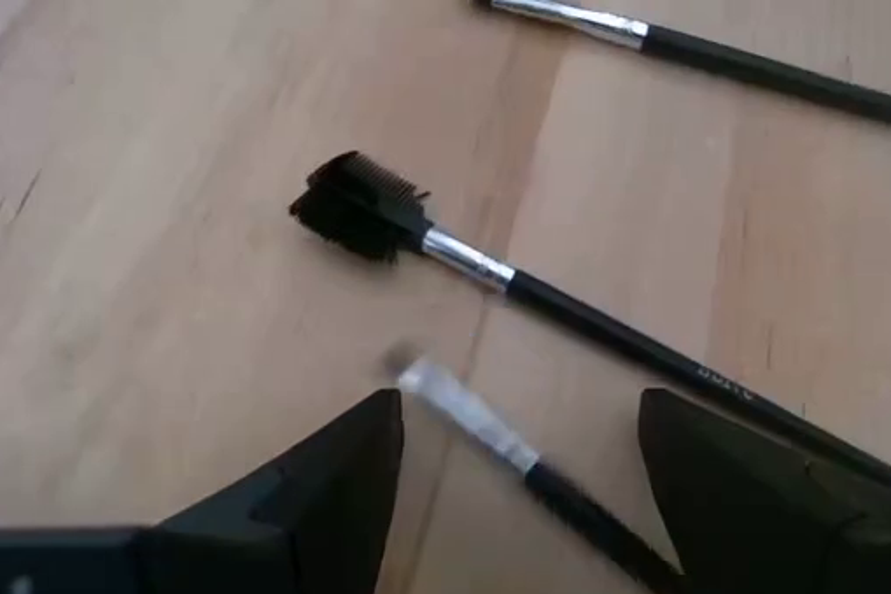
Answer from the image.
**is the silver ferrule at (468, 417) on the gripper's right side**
no

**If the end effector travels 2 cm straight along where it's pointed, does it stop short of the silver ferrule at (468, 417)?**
no

